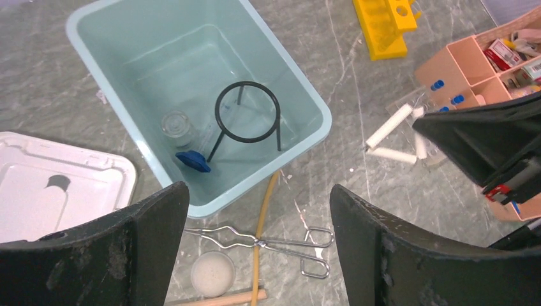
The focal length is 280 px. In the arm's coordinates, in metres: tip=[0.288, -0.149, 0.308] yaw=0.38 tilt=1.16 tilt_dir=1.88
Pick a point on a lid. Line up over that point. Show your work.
Lid: at (66, 183)
Going straight down, the gripper lands at: (235, 215)
Offset right in the picture ≈ -0.253 m
Offset up in the picture ≈ 0.041 m
Picture right, in the arm's axes = (cos(yaw), sin(yaw)) = (cos(0.38), sin(0.38)) = (0.929, 0.371)
Picture up, in the arm's axes = (-sin(yaw), cos(yaw)) = (-0.371, 0.929)
Move = offset right × picture right + offset up × picture up = -0.253 × (0.929, 0.371) + 0.041 × (-0.371, 0.929) = (-0.250, -0.056) m
Target = tip + move = (0.288, -0.149) + (-0.250, -0.056) = (0.038, -0.205) m
Distance to move = √((-0.250)² + (-0.056)²) = 0.256 m
Lined up to begin with (within 0.02 m)? 0.256 ≥ 0.02, so no
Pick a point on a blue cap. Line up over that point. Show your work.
Blue cap: at (190, 157)
Going straight down, the gripper lands at: (235, 215)
Offset right in the picture ≈ -0.069 m
Offset up in the picture ≈ 0.077 m
Picture right, in the arm's axes = (cos(yaw), sin(yaw)) = (cos(0.38), sin(0.38)) = (0.929, 0.371)
Picture up, in the arm's axes = (-sin(yaw), cos(yaw)) = (-0.371, 0.929)
Move = offset right × picture right + offset up × picture up = -0.069 × (0.929, 0.371) + 0.077 × (-0.371, 0.929) = (-0.093, 0.046) m
Target = tip + move = (0.288, -0.149) + (-0.093, 0.046) = (0.195, -0.103) m
Distance to move = √((-0.093)² + 0.046²) = 0.104 m
Lined up to begin with (within 0.02 m)? 0.104 ≥ 0.02, so no
